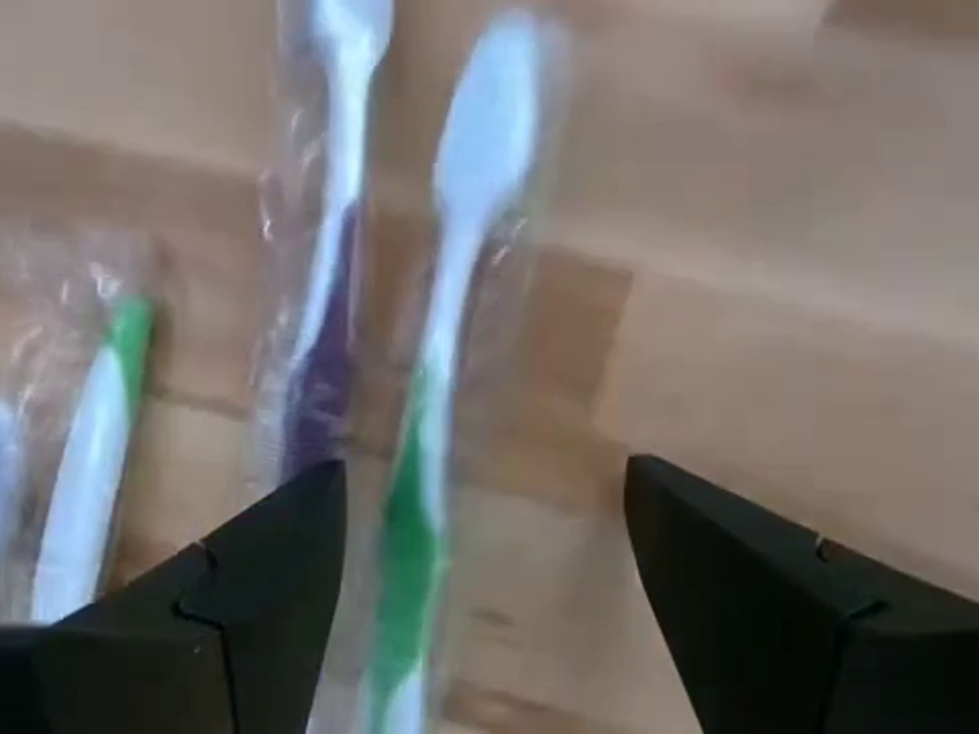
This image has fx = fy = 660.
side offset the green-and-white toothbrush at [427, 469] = 12 mm left
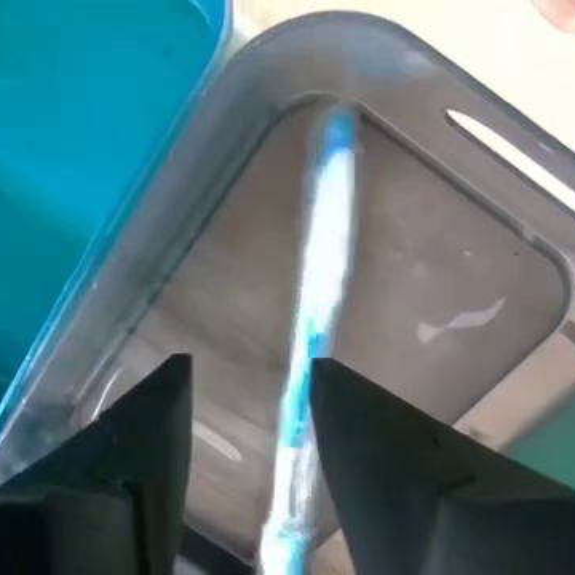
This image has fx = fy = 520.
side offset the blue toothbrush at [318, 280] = 25 mm right
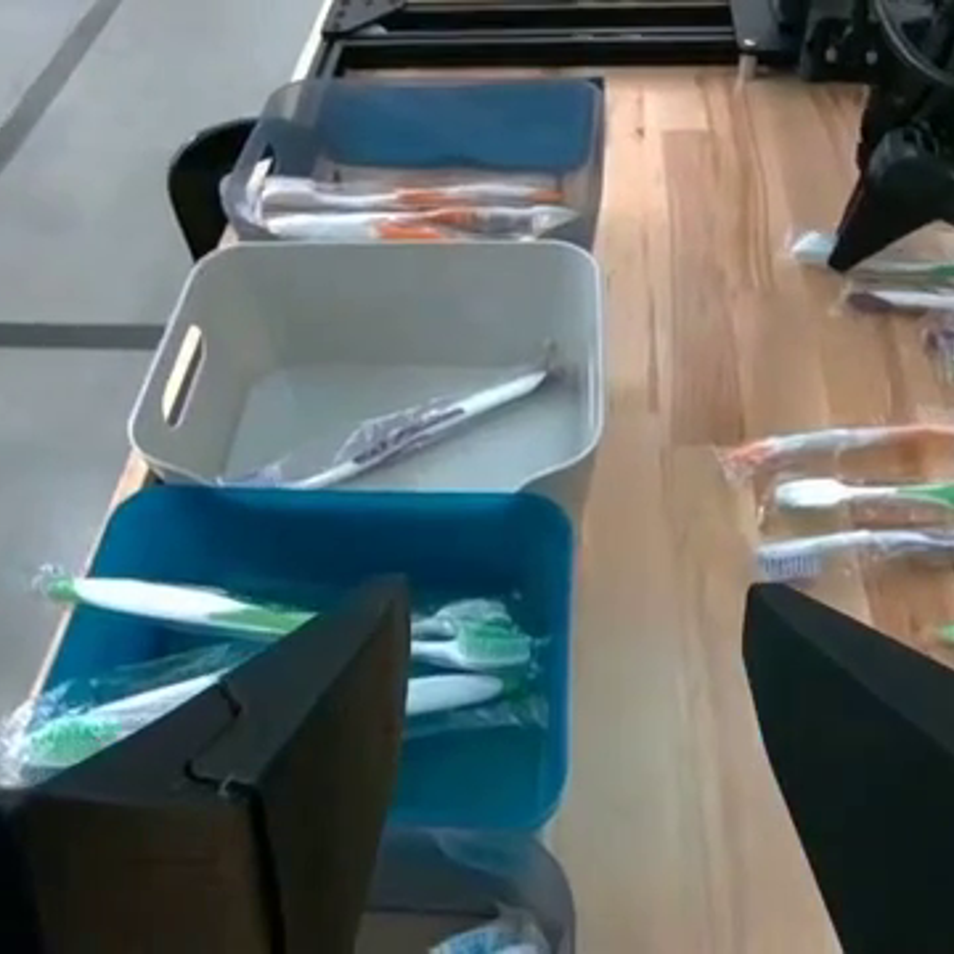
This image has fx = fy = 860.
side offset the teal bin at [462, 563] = 31 mm left
